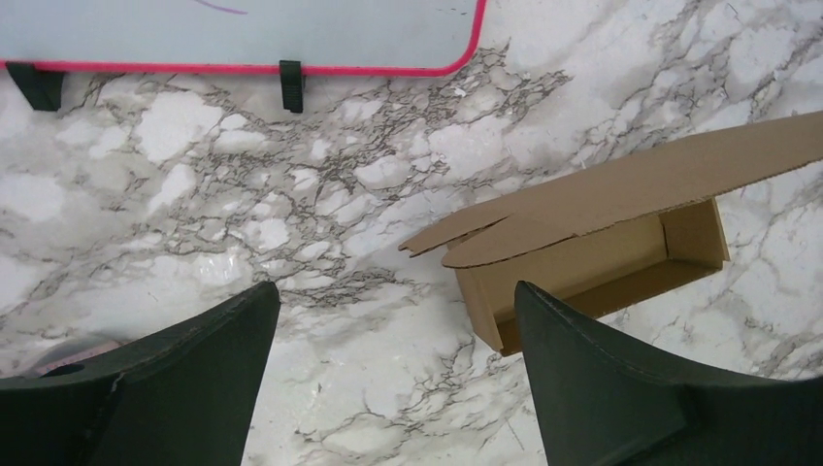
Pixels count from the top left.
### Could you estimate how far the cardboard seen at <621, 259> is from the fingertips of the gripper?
Looks like 0.254m.

